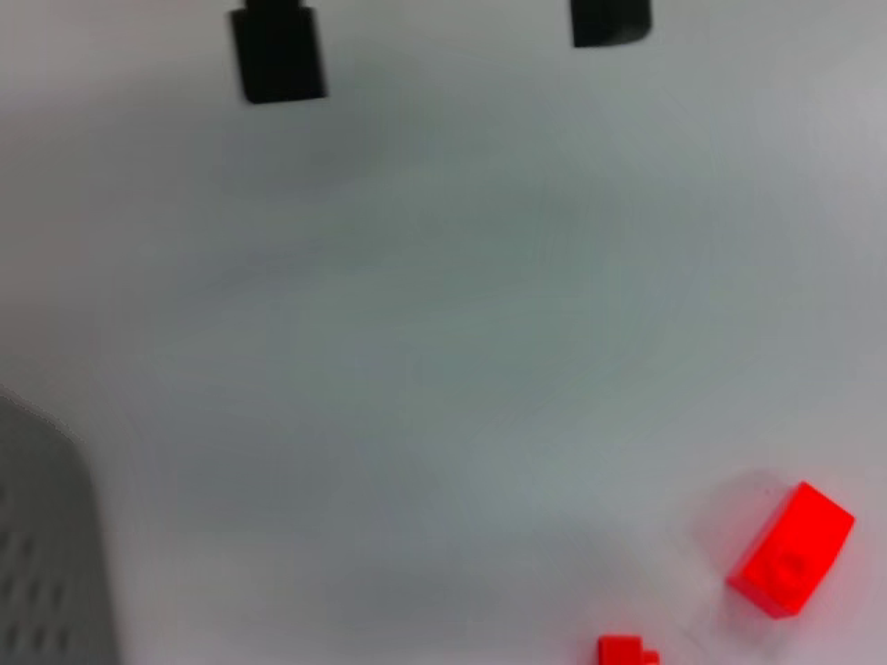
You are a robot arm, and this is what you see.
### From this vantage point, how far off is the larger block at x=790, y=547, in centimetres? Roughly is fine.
Approximately 20 cm

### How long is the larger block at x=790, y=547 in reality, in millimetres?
Approximately 32 mm

